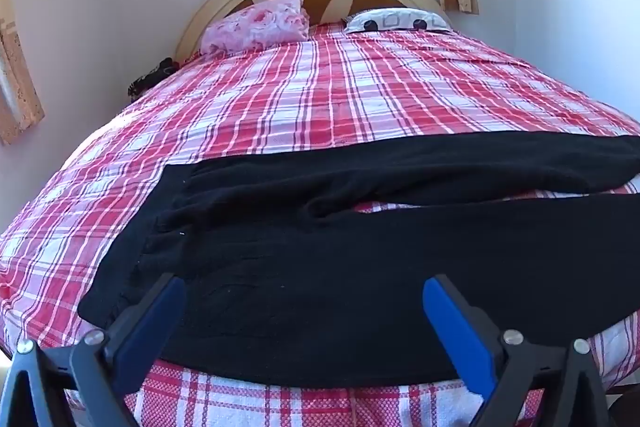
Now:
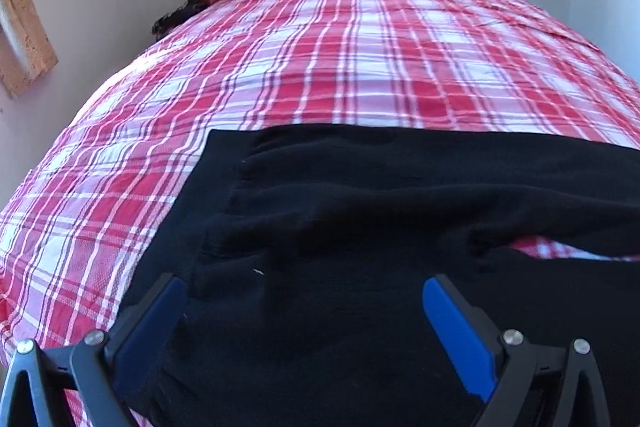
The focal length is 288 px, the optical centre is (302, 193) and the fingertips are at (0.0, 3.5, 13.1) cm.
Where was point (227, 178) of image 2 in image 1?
[173, 192]
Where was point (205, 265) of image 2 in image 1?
[154, 235]
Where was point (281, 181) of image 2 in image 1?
[205, 190]
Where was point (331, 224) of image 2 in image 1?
[227, 206]
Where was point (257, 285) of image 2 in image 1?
[181, 241]
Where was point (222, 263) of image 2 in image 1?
[165, 233]
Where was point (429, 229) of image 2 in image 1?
[291, 206]
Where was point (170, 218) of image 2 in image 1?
[135, 218]
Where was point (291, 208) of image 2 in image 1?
[206, 199]
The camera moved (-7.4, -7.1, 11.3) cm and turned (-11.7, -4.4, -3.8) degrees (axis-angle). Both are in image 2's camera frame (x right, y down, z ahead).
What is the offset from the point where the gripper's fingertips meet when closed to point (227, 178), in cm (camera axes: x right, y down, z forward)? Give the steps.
Match in image 1: (173, 192)
Lens distortion: small
With the camera's turn undone = (173, 192) rotated by (11.7, 4.4, 3.8) degrees = (198, 125)
Disparity in y = 125 − 178 = -53 px
Pixels from centre = 125 − 193 = -68 px
Depth = (focal length × move down − pixels from centre × move ahead) ÷ disparity = (288 × (-7.1) − (-68) × 11.3) ÷ (-53) = (-2044.8 − (-768.4)) ÷ (-53) = -1276.4 ÷ (-53) = 24.1 cm
Right of the camera ≈ -6.4 cm
Down from the camera ≈ -1.3 cm
Offset = (right, down, depth) − fingertips = (-6.4, -1.3, 24.1) − (0.0, 3.5, 13.1) = (-6.4, -4.8, 11.0) cm
Between the fingers? no
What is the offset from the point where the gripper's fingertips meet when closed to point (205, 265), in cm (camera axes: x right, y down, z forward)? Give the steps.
Match in image 1: (154, 235)
Lens distortion: significant, but it mostly cancels in the depth
With the camera's turn undone = (154, 235) rotated by (11.7, 4.4, 3.8) degrees = (181, 167)
Disparity in y = 167 − 265 = -98 px
Pixels from centre = 167 − 193 = -26 px
Depth = (focal length × move down − pixels from centre × move ahead) ÷ disparity = (288 × (-7.1) − (-26) × 11.3) ÷ (-98) = (-2044.8 − (-293.8)) ÷ (-98) = -1751 ÷ (-98) = 17.9 cm
Right of the camera ≈ -6.4 cm
Down from the camera ≈ 4.7 cm
Offset = (right, down, depth) − fingertips = (-6.4, 4.7, 17.9) − (0.0, 3.5, 13.1) = (-6.4, 1.2, 4.8) cm
Between the fingers? no
